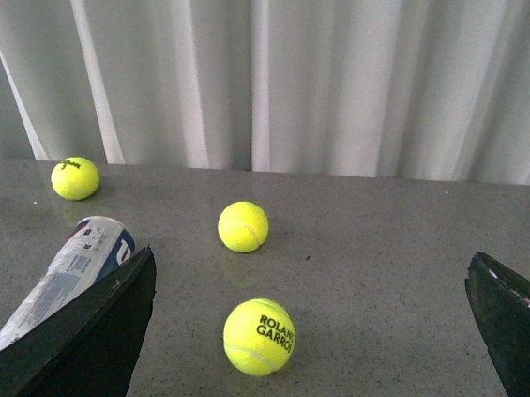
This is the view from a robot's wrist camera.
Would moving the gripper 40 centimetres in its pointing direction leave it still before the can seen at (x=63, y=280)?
No

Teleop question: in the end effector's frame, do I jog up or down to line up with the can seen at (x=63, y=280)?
Down

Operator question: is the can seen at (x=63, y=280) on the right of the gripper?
No

